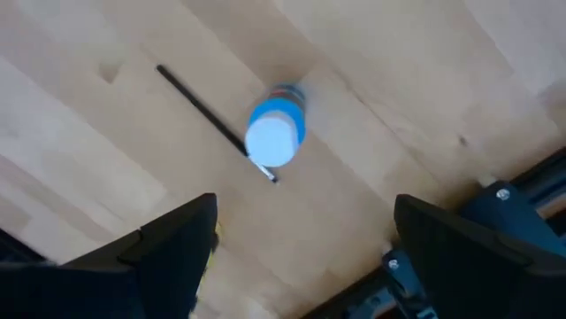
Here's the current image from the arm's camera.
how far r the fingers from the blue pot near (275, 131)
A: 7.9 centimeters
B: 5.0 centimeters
B

